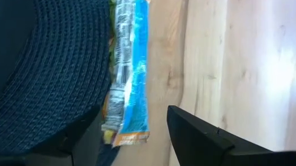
Along the tool's pointing axis, how far past the tip is the light blue granola bar at (128, 68) in cm? Leave out the unit.
Answer: 1.9
Along the tool's up/down axis, how far is the light blue granola bar at (128, 68) from the gripper's pointing line in cm?
Answer: up 2.3
how far left-right is the light blue granola bar at (128, 68) relative to the hand
I need it in cm.
Answer: left 0.6
